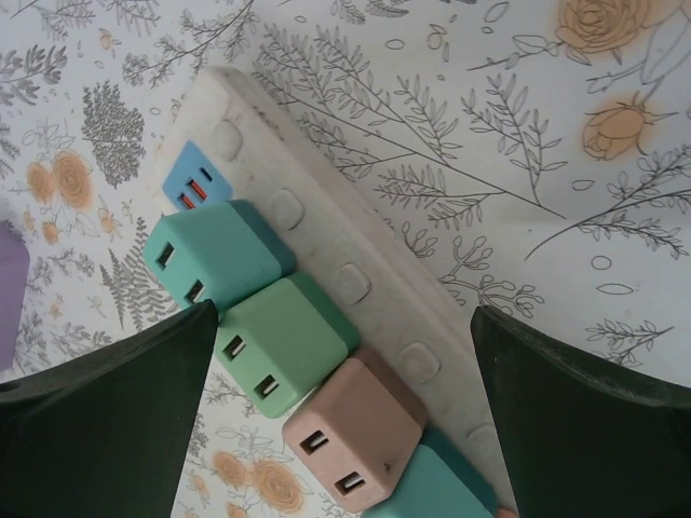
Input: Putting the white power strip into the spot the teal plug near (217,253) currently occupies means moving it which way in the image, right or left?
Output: left
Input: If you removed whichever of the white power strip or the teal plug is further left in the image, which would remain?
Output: the white power strip
